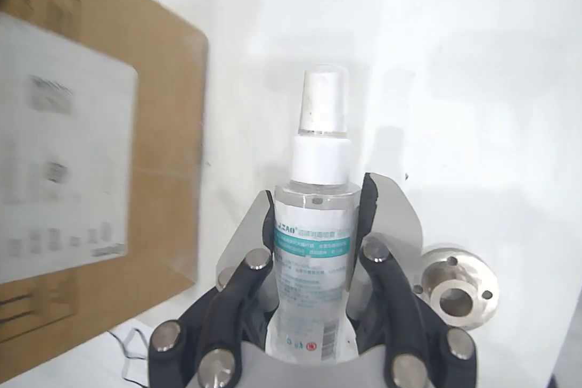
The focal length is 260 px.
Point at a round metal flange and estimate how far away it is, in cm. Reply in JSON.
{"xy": [459, 285], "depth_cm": 15.6}
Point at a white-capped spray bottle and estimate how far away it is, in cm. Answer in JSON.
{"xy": [315, 209], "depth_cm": 9.6}
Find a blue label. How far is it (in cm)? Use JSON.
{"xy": [305, 248], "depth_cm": 10.0}
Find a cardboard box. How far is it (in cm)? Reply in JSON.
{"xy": [138, 47], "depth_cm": 16.7}
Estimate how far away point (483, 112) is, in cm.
15.9
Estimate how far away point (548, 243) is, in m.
0.152
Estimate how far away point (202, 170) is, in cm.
23.5
